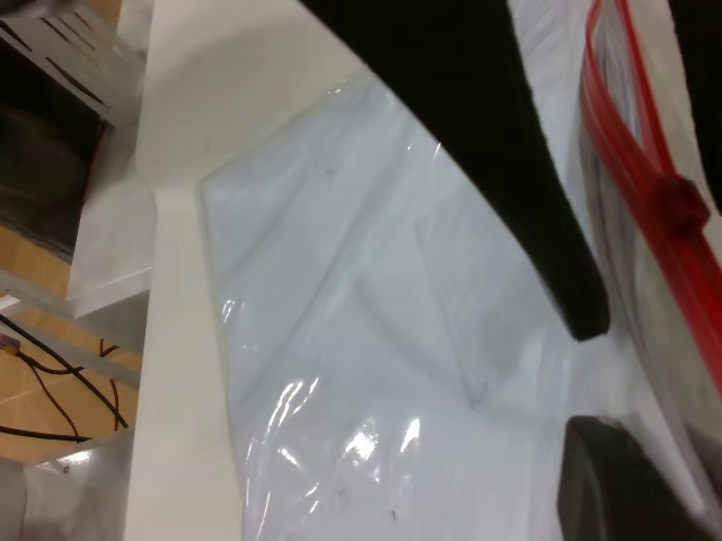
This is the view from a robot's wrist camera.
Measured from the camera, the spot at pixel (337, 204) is thirty-two centimetres away.
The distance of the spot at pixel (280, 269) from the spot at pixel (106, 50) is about ninety-one centimetres.
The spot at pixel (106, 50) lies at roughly one hundred eight centimetres from the camera.
